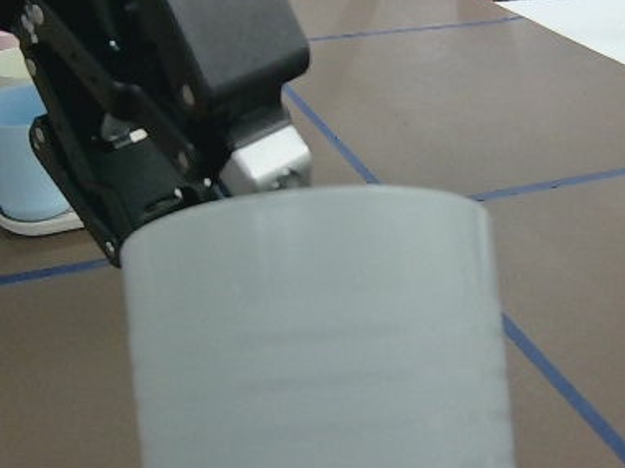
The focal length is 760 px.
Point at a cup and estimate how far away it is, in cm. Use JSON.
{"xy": [321, 388], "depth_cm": 11.7}
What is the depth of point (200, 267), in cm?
12.4
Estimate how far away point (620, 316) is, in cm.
47.3
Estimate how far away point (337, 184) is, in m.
0.62
